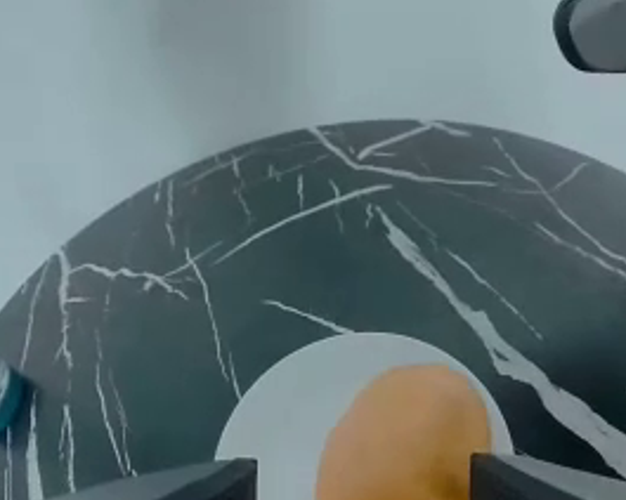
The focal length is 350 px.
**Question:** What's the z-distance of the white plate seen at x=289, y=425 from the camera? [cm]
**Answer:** approx. 18.1 centimeters

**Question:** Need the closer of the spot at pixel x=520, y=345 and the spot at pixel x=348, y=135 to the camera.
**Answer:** the spot at pixel x=520, y=345

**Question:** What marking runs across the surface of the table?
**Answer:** It has irregular white veins like those in marble.

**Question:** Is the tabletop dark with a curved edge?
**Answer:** Yes, it is.

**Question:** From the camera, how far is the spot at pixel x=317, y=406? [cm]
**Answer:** approx. 18.5 centimeters

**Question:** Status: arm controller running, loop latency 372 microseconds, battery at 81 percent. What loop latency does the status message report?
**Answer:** 372 microseconds

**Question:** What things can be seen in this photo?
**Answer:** A round table with a white plate, a rounded orange-tan item, two dark gripper fingers, part of a teal object at the left and a dark-edged grey object at the top right.

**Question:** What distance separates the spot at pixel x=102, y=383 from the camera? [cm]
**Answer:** approx. 25.7 centimeters

